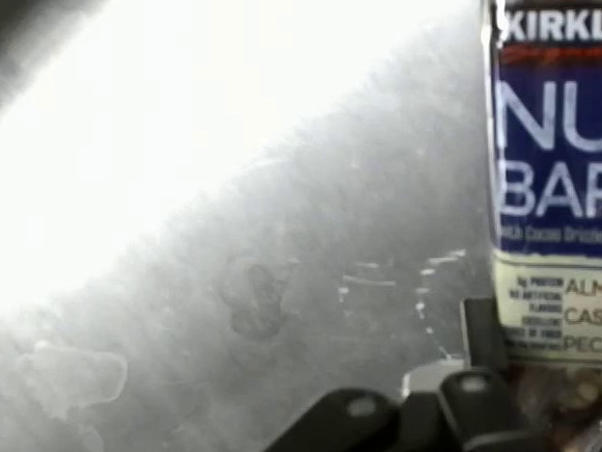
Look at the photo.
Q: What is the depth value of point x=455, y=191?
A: 17.3 cm
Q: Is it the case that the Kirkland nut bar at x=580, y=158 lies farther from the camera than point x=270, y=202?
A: no
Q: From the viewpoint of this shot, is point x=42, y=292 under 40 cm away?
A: yes
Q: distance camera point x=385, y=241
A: 18.3 cm
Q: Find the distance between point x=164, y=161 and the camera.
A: 20.1 cm
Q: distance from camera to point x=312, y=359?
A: 19.8 cm
